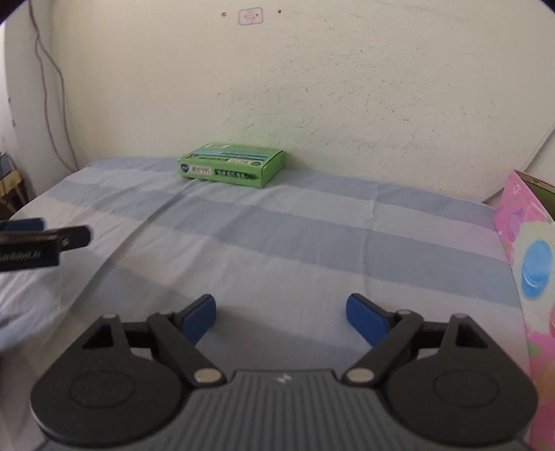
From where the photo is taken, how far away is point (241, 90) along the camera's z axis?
0.262m

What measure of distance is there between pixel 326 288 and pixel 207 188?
0.538 feet

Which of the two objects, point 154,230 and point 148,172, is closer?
point 154,230

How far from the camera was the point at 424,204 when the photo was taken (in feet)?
0.738

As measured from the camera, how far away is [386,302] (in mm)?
139

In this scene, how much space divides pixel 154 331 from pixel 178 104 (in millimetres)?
318

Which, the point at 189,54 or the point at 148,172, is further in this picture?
the point at 148,172

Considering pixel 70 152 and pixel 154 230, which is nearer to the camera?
pixel 154 230

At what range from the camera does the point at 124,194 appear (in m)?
0.255

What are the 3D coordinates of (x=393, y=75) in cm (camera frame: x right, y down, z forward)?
(10.8, -16.6, 20.8)

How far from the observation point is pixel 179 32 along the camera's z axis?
0.224 metres

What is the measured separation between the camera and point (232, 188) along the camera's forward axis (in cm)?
24.9

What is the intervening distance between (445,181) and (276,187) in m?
0.195

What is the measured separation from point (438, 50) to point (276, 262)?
0.842 ft

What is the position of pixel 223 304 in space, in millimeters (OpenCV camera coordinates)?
(-35, 35, 141)

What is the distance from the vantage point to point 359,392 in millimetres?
51

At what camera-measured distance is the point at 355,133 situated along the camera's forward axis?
0.261 metres

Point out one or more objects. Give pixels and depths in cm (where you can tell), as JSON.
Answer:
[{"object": "pale wall", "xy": [312, 86], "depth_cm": 24.1}, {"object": "cable", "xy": [52, 97]}, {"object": "pink box", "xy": [527, 263]}, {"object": "green box", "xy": [231, 164], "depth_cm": 24.5}]
